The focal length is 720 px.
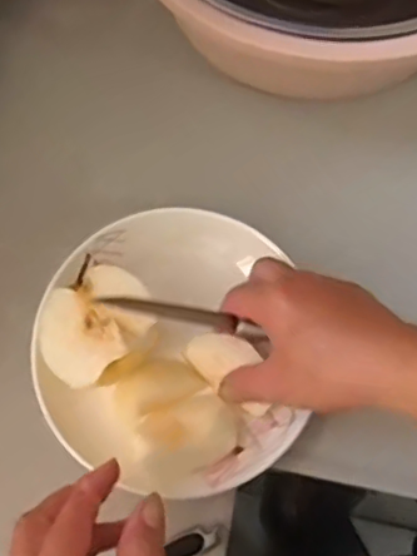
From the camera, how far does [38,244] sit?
26.37 inches

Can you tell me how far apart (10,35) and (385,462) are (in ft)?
1.682

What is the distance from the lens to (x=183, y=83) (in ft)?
2.322

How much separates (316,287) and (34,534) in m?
0.216

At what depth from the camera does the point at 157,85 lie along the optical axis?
2.332 ft

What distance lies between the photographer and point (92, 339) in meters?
0.501

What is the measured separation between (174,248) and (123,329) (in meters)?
0.087

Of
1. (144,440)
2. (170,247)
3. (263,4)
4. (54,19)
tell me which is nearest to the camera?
(144,440)

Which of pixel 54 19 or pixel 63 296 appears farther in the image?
pixel 54 19

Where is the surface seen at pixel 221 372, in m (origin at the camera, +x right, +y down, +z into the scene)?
(0.008, 0.066, 0.519)

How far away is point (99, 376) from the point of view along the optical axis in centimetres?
50.0

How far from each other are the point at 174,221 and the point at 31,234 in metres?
0.185

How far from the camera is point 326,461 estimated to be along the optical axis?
535 mm

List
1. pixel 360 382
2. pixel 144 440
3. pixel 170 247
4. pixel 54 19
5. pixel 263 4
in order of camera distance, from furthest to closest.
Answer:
pixel 54 19
pixel 263 4
pixel 170 247
pixel 144 440
pixel 360 382

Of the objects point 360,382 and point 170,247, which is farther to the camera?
point 170,247

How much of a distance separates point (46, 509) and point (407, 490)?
25.7 centimetres

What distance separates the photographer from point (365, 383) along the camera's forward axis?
41.9cm

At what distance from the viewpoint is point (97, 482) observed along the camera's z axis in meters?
0.419

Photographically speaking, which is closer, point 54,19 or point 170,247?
point 170,247

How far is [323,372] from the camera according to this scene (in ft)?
1.414

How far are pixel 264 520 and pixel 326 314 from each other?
0.935 meters

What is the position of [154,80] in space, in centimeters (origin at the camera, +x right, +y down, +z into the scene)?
(-5.4, -19.9, 71.2)

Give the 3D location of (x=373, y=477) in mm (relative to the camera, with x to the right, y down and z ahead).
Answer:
(117, 141, 531)
